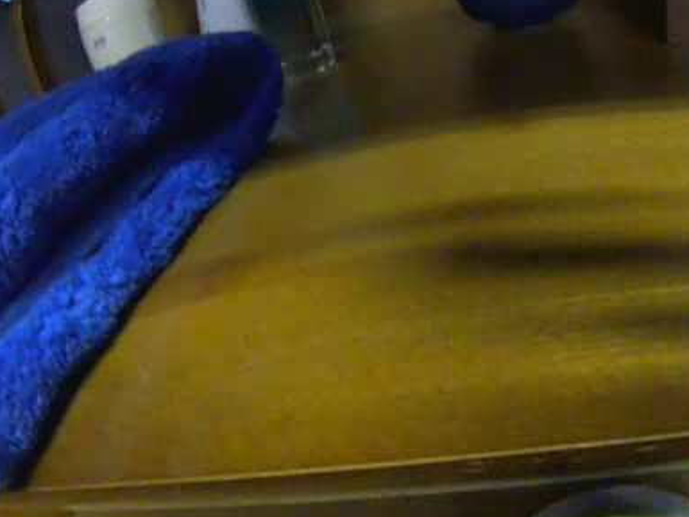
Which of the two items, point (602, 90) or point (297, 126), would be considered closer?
point (602, 90)

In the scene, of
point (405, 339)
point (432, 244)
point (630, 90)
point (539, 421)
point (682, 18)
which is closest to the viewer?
point (539, 421)

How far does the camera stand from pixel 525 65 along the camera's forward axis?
214 mm

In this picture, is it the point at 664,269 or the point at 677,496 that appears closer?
the point at 664,269

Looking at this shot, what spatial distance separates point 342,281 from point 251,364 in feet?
0.091

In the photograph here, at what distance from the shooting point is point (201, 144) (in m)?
0.190

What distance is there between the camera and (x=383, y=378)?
101mm

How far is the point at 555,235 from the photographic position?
0.379 ft

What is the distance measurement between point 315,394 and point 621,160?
9.4 centimetres

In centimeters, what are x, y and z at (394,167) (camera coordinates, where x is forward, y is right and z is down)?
(16.9, 1.2, -3.0)

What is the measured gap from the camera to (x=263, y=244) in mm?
161

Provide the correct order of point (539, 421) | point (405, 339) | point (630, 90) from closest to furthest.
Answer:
1. point (539, 421)
2. point (405, 339)
3. point (630, 90)

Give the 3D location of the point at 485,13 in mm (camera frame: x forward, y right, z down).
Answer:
(260, 48, -138)

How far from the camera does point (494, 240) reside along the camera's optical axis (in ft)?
0.397

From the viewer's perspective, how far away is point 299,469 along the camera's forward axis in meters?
0.093

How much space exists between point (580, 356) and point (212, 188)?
0.458ft

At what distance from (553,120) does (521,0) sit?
125 millimetres

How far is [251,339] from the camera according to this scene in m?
0.128

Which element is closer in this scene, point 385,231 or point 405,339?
point 405,339

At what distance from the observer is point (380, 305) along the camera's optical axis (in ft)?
0.388

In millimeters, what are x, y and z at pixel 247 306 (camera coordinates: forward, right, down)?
(139, -23, 11)

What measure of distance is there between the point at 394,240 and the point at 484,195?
24 millimetres

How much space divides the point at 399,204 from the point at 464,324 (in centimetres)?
5.4
